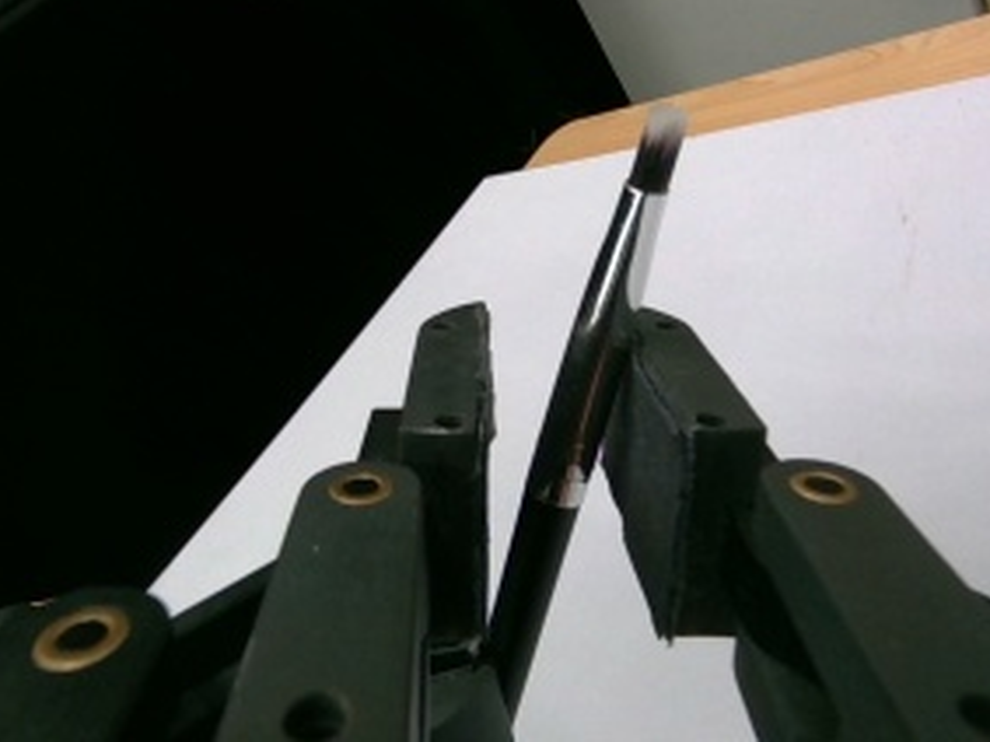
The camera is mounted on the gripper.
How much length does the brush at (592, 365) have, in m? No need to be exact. 0.08 m
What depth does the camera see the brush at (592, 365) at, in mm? 81 mm
